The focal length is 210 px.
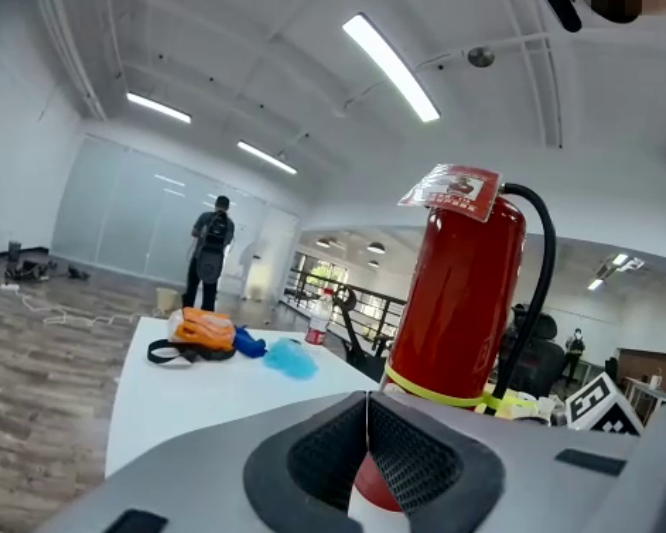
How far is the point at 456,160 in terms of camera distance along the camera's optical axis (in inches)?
112.41

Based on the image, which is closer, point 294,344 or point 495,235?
point 495,235

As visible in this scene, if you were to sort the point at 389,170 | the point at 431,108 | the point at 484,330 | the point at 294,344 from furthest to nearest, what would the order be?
the point at 389,170
the point at 431,108
the point at 294,344
the point at 484,330

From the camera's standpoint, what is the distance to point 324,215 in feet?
17.05

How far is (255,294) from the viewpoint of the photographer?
511.5cm

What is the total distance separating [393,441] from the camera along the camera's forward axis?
0.07 m

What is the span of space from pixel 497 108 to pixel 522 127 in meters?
0.46

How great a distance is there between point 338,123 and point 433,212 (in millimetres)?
4131

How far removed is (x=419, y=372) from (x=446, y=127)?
3745 millimetres

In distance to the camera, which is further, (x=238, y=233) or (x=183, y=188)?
(x=238, y=233)

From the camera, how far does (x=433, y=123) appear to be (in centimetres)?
276.3

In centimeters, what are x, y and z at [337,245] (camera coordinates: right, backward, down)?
(10.5, -561.0, -55.9)

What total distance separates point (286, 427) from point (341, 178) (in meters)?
5.34

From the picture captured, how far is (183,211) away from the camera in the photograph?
3927 mm

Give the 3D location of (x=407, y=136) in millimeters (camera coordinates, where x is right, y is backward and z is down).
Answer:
(1213, -3265, -2275)

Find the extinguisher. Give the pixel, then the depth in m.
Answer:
[457, 296], 0.196 m

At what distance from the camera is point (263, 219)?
5.05 meters

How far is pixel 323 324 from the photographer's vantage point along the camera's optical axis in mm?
687

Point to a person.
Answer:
(212, 253)
